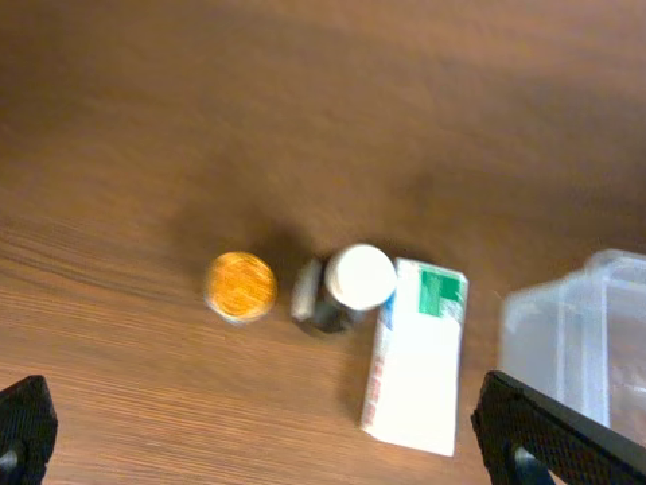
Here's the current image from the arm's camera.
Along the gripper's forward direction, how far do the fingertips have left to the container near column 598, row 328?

About 12.2 centimeters, forward only.

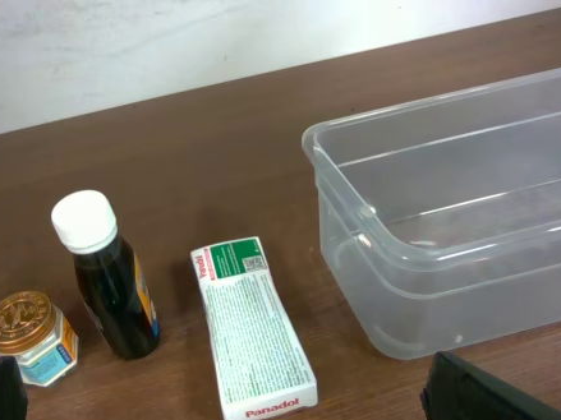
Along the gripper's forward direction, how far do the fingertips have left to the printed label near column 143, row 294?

About 13.8 centimeters, forward only.

